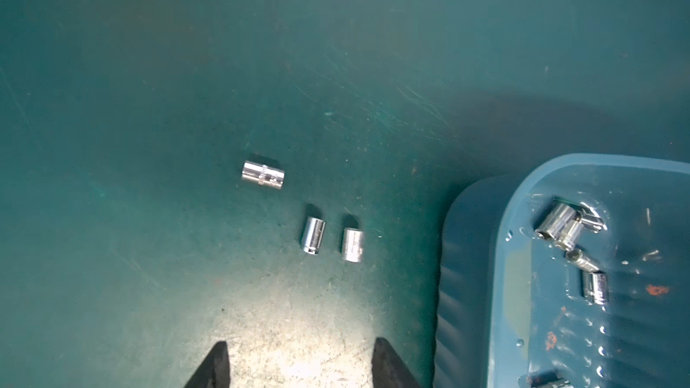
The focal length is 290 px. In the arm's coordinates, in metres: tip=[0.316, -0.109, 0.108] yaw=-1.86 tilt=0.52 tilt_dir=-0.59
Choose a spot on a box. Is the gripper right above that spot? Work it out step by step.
Box: pixel (463, 278)
Where the gripper would land: (278, 254)
Offset right in the picture ≈ 0.102 m
Offset up in the picture ≈ -0.008 m
Picture right, in the arm's axes = (cos(yaw), sin(yaw)) = (cos(-1.86), sin(-1.86)) = (-0.285, -0.958)
Picture up, in the arm's axes = (-sin(yaw), cos(yaw)) = (0.958, -0.285)
Move = offset right × picture right + offset up × picture up = 0.102 × (-0.285, -0.958) + (-0.008) × (0.958, -0.285) = (-0.037, -0.095) m
New position = tip + move = (0.316, -0.109) + (-0.037, -0.095) = (0.279, -0.204) m
Length of the move = √((-0.037)² + (-0.095)²) = 0.102 m
Lined up (within 0.02 m)? 0.102 ≥ 0.02, so no
